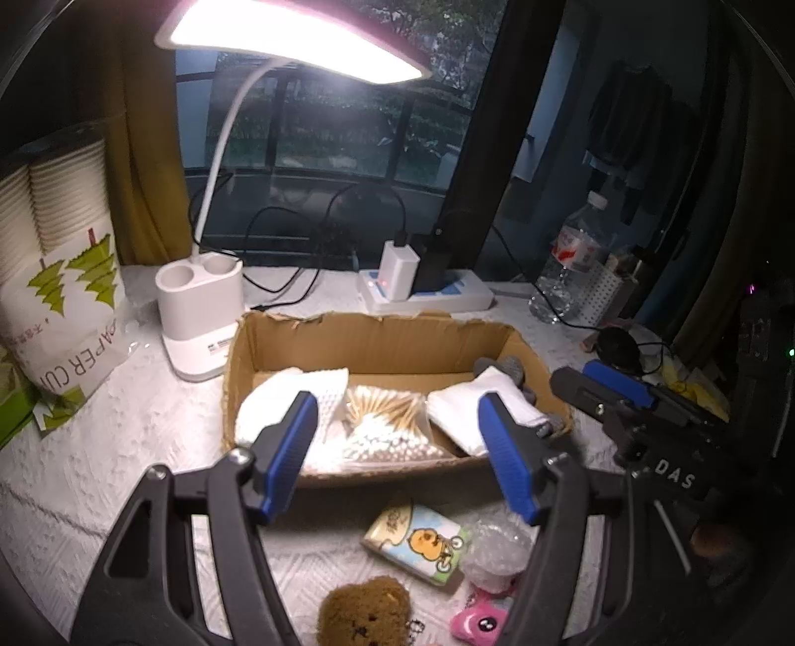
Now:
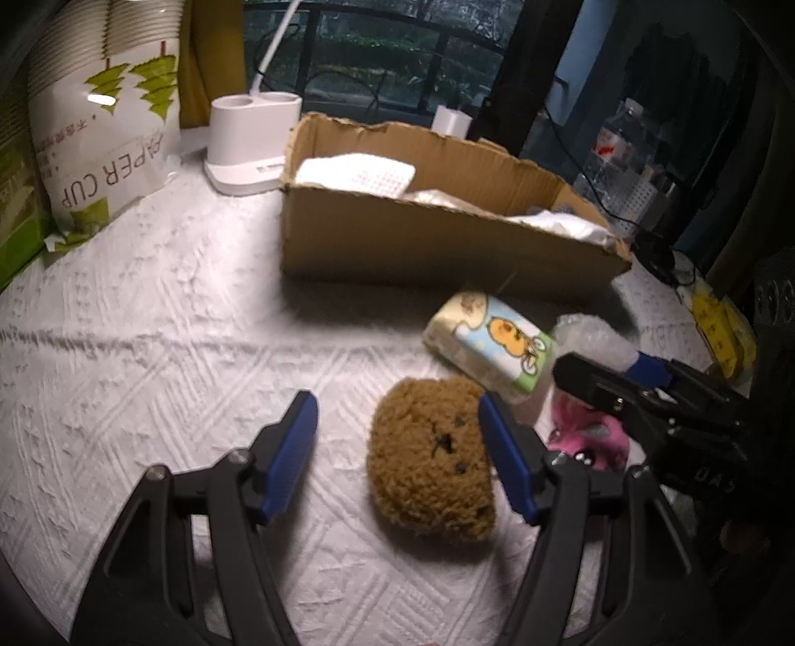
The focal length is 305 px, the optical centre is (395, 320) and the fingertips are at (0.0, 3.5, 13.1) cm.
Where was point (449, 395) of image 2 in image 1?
[365, 601]
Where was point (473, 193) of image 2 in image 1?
[417, 361]
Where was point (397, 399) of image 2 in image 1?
[329, 607]
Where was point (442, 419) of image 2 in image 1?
[359, 619]
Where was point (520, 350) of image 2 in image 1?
[436, 554]
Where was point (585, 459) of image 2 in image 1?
[488, 624]
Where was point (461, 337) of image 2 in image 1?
[386, 551]
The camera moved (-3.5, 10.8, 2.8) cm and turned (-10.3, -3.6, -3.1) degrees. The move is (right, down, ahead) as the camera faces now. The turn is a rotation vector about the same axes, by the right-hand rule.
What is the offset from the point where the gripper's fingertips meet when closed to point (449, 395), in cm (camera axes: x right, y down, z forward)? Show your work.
In image 1: (365, 601)
Lens distortion: too large to triangulate
Depth ≈ 12.0 cm
Right of the camera = (x - centre x) * depth / focal length = (449 - 395) * 12.0 / 305 = 2.1 cm
Down from the camera = (y - centre y) * depth / focal length = (395 - 320) * 12.0 / 305 = 3.0 cm
From the fingertips = (right, down, depth) - fingertips = (2.1, 3.0, 12.0) - (0.0, 3.5, 13.1) = (2.1, -0.5, -1.1) cm
If I closed now, would that point be between the fingertips? maybe
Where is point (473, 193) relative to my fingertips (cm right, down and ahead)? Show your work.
In image 1: (417, 361)
Lens distortion: too large to triangulate
Depth ≈ 26.6 cm
Right of the camera ≈ 7.5 cm
Down from the camera ≈ -12.2 cm
From the fingertips = (right, down, depth) - fingertips = (7.5, -12.2, 26.6) - (0.0, 3.5, 13.1) = (7.5, -15.7, 13.5) cm
If I closed now, would that point be between the fingertips? no
